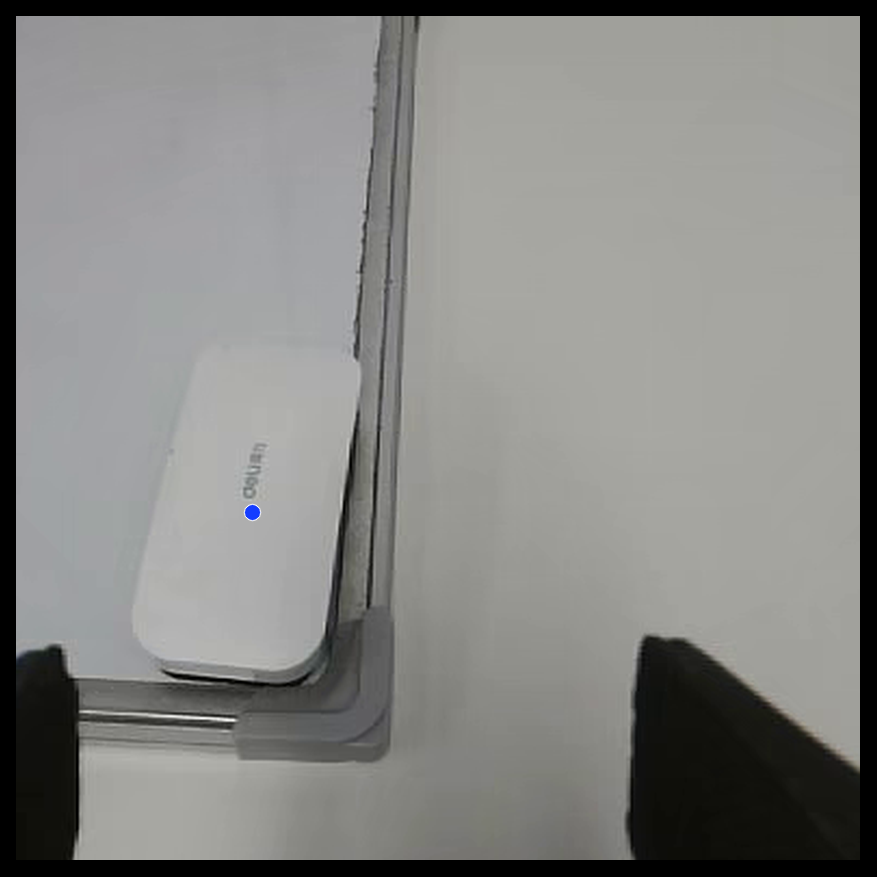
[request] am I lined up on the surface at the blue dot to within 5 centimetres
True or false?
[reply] false
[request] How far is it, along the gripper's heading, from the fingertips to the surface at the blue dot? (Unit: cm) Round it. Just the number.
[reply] 21
